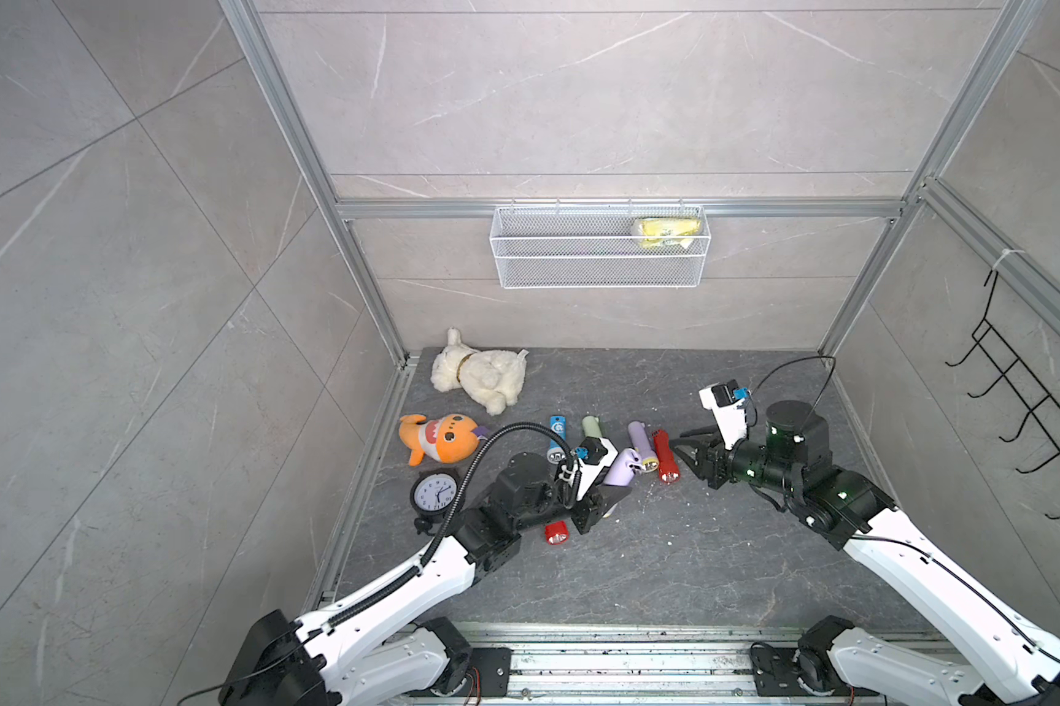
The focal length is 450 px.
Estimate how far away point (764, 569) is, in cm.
86.3
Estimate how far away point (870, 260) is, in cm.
103.9
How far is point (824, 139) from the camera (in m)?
0.847
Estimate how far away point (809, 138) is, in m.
0.844
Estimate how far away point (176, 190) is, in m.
0.609
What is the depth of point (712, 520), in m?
0.929
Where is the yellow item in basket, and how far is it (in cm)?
(651, 233), 87.1 cm
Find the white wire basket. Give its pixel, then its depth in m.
(631, 245), 0.915 m
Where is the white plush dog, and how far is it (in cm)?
(494, 379), 103.7 cm
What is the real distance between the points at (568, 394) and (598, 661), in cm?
59.4
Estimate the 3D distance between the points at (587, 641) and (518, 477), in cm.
42.3
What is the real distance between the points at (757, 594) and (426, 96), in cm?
109.0
